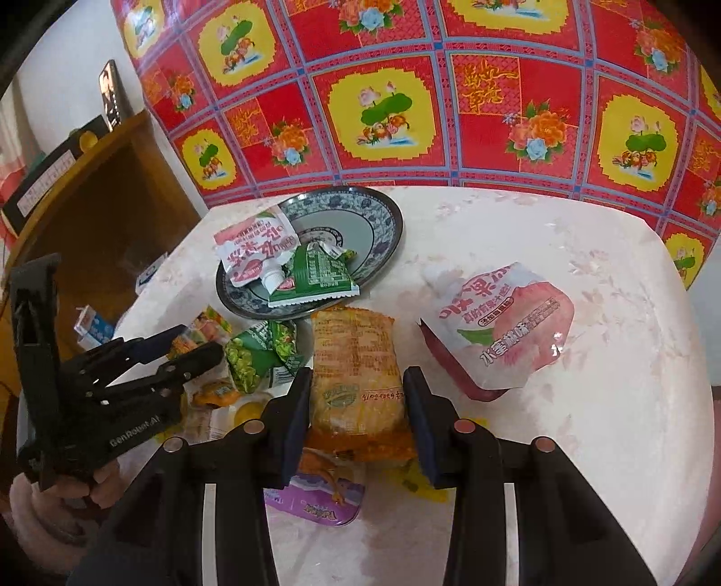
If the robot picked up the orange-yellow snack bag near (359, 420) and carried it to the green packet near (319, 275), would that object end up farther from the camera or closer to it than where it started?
farther
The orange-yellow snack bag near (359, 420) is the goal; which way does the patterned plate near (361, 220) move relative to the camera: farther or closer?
closer
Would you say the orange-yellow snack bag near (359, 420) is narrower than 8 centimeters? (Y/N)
Y
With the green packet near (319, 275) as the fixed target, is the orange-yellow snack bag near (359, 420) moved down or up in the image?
up
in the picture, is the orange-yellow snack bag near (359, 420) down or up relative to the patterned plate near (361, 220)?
down
